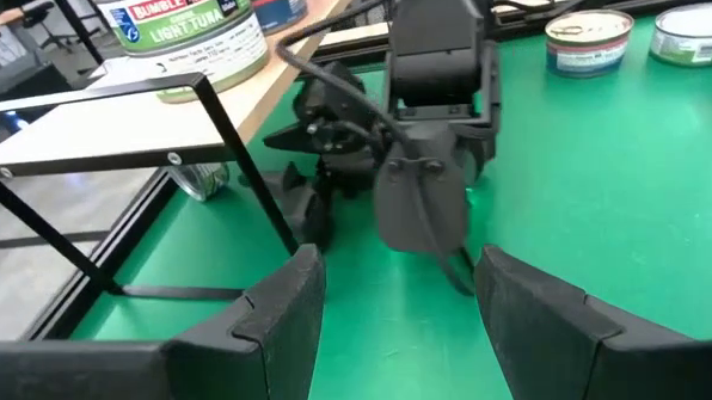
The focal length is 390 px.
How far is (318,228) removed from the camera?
1.018 ft

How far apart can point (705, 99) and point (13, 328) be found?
85.37 inches

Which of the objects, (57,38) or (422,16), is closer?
(422,16)

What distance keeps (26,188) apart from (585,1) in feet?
10.444

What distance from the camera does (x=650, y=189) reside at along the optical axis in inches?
11.45

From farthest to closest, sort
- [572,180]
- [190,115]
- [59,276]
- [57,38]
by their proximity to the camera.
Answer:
1. [57,38]
2. [59,276]
3. [572,180]
4. [190,115]

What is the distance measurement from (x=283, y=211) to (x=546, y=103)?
30.2 centimetres

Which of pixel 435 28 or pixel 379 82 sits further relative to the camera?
pixel 379 82

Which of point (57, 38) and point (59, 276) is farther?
point (57, 38)

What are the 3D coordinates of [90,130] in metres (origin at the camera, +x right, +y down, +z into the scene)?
(-0.168, -0.044, 0.244)

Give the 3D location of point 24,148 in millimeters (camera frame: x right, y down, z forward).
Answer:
(-212, -33, 248)

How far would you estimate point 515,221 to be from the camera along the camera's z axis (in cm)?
30.0

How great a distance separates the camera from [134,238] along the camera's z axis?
0.394 metres

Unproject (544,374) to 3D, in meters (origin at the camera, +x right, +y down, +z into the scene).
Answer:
(0.035, 0.032, 0.071)

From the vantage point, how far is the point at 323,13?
0.325 metres

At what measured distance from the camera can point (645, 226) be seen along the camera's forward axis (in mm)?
268

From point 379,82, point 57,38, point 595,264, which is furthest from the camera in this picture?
point 57,38

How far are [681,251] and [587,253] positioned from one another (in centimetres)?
5.6

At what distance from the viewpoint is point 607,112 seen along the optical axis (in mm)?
372

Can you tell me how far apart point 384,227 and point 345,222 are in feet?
0.335

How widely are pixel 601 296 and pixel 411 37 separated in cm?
21.2

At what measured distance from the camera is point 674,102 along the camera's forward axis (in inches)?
14.13

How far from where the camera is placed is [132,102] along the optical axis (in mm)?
267
